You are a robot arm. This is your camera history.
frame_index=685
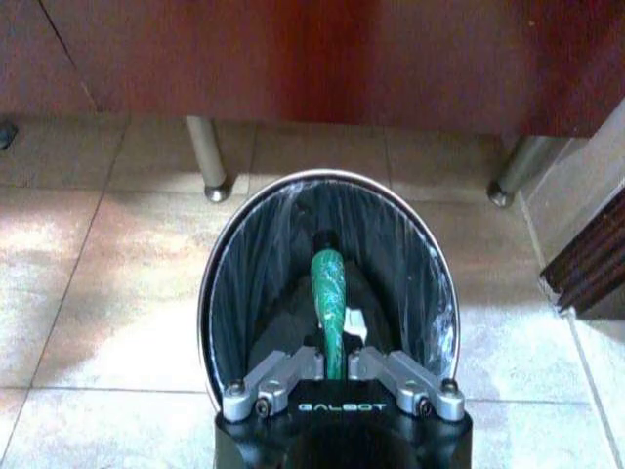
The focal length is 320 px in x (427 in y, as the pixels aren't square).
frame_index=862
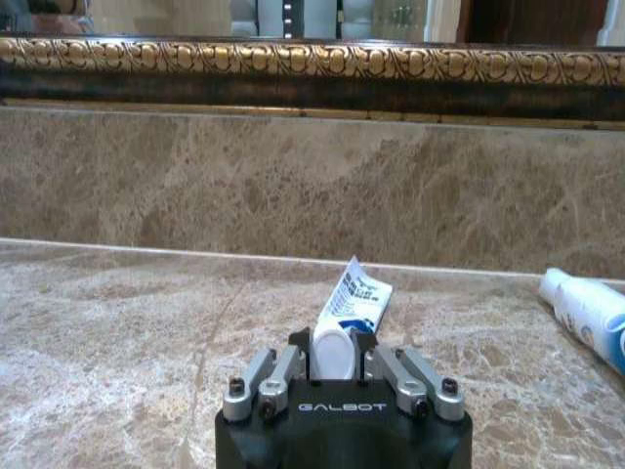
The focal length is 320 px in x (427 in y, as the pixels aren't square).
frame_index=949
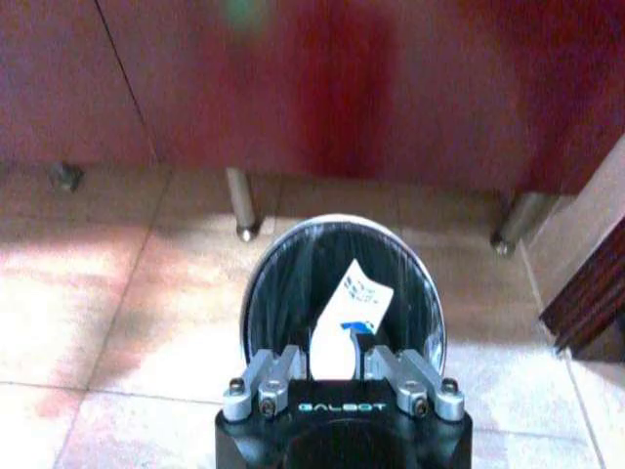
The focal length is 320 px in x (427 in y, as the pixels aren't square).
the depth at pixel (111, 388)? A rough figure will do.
Roughly 60 cm
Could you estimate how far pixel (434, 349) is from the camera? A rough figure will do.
Roughly 35 cm
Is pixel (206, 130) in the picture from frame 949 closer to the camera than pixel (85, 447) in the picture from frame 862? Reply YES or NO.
NO
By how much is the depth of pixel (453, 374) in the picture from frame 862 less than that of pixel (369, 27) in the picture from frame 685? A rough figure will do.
17 cm
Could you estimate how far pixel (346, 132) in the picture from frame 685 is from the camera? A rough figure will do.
Roughly 75 cm
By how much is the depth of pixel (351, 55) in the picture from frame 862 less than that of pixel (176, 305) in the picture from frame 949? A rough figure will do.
37 cm
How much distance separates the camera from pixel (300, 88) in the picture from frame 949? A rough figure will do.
Roughly 49 cm
